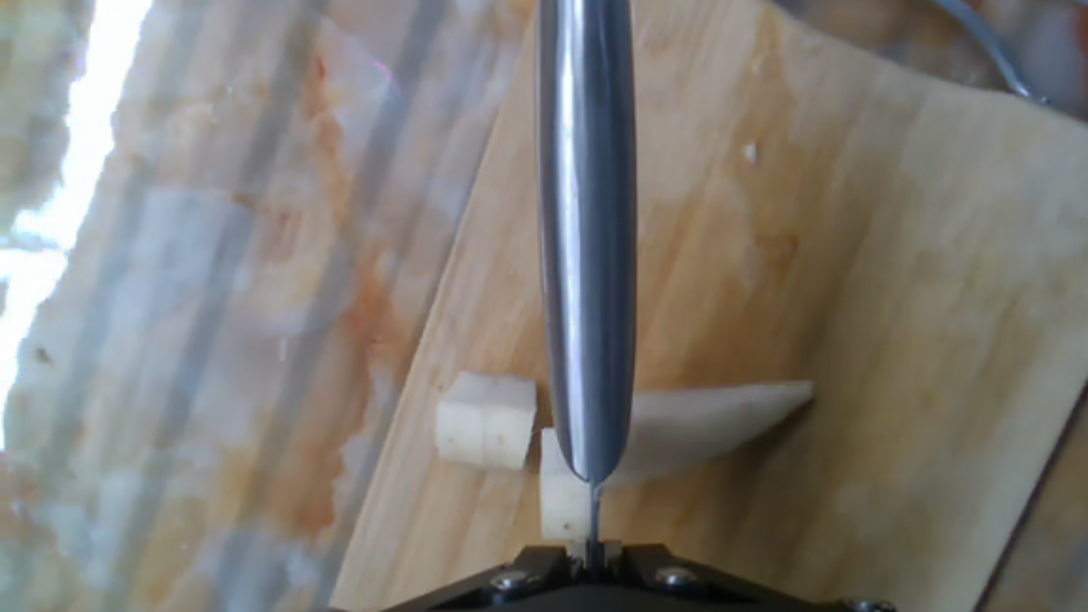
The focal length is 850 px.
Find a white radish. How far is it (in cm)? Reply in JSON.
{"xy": [488, 403], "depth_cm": 29.5}
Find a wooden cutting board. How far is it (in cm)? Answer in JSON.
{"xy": [900, 227], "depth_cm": 30.9}
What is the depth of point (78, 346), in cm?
33.7
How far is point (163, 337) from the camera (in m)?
0.336
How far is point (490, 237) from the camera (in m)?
0.312
